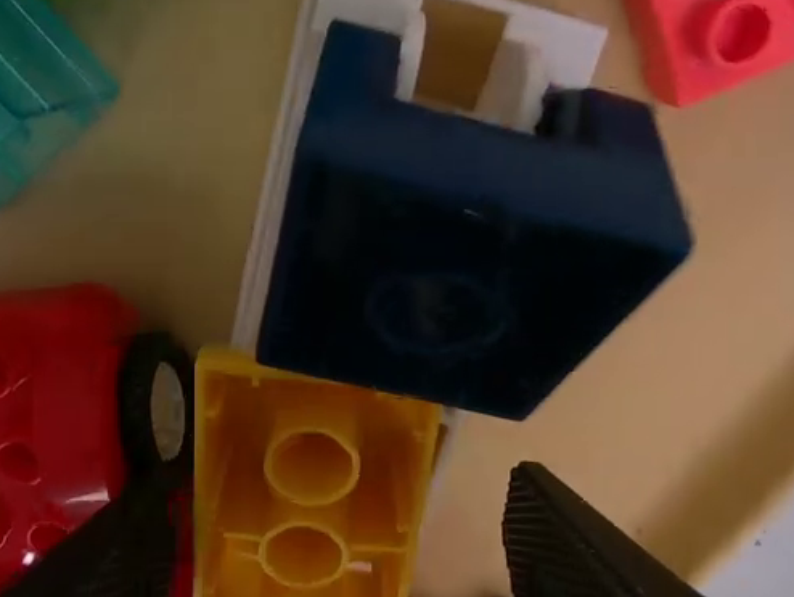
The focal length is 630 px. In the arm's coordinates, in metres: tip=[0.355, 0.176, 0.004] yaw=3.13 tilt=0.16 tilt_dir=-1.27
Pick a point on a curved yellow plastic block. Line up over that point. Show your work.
Curved yellow plastic block: at (311, 465)
Spot straight below the gripper: (343, 502)
Offset right in the picture ≈ -0.004 m
Offset up in the picture ≈ 0.010 m
Picture right, in the arm's axes = (cos(yaw), sin(yaw)) = (cos(3.13), sin(3.13)) = (-1.000, 0.012)
Picture up, in the arm's axes = (-sin(yaw), cos(yaw)) = (-0.012, -1.000)
Move = offset right * picture right + offset up * picture up = -0.004 * (-1.000, 0.012) + 0.010 * (-0.012, -1.000) = (0.004, -0.010) m
Target = tip + move = (0.355, 0.176) + (0.004, -0.010) = (0.359, 0.166) m
Length of the move = sqrt(0.004^2 + (-0.010)^2) = 0.011 m
Already lined up (within 0.02 m)? 0.011 < 0.02, so yes
